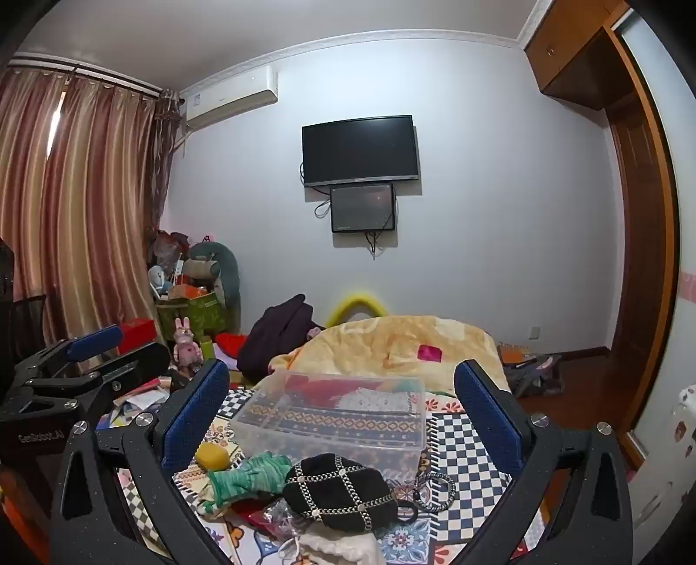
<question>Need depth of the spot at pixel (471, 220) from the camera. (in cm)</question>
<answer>Estimated at 151.7 centimeters.</answer>
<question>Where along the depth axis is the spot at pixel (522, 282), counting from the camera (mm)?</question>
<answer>About 1509 millimeters from the camera.</answer>
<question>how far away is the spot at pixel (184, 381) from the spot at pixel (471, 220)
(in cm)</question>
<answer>I get 172.9 centimeters.</answer>
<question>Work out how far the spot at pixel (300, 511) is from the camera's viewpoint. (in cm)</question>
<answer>Estimated at 19.4 centimeters.</answer>
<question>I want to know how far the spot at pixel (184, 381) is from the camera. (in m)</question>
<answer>0.789 meters or so.</answer>
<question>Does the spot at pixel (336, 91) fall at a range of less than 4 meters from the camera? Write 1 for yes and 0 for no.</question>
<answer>1</answer>
